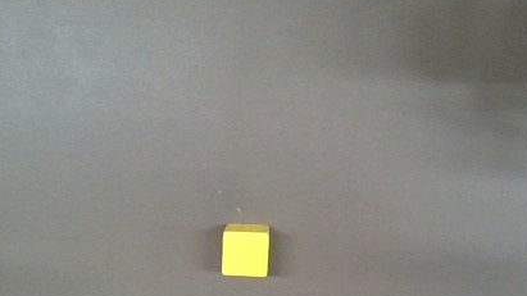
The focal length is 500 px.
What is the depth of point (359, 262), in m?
0.59
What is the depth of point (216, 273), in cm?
59.3
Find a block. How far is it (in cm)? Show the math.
Location: (245, 250)
Opposite edges: (244, 275), (247, 224)
Apparent size = √((247 − 244)² + (275 − 224)²) = 51 px
True size ≈ 5.6 cm
Distance = focal length × true size / apparent size = 500 × 5.6 / 51 = 54.9 cm
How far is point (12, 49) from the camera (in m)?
0.56
